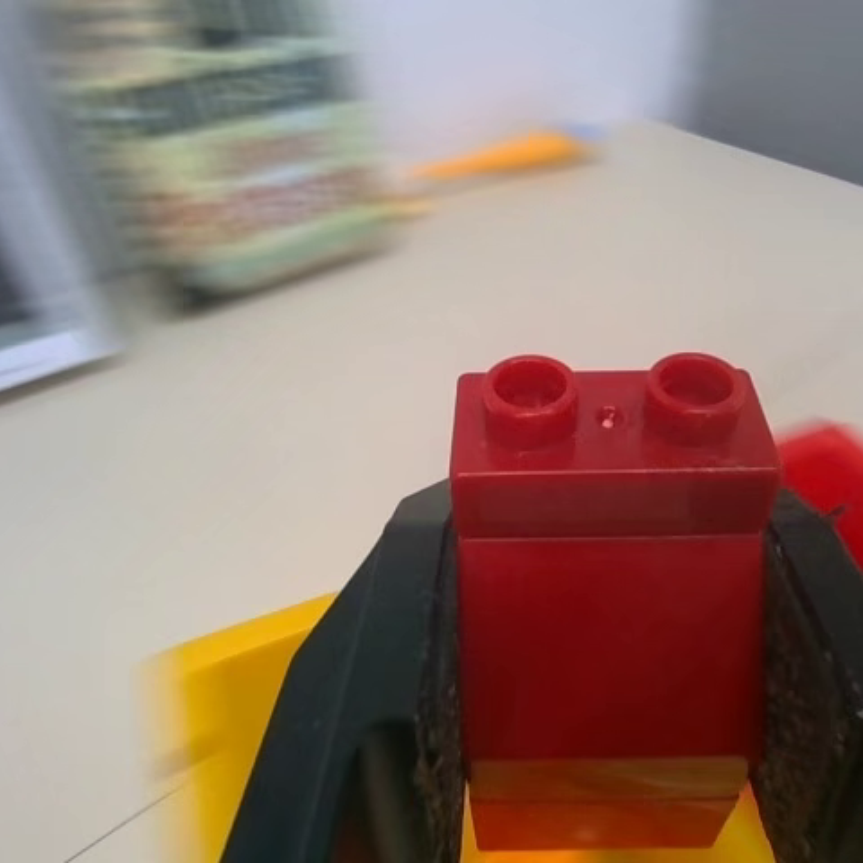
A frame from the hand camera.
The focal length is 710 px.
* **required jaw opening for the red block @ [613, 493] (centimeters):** 3.1
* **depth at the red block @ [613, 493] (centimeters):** 7.0
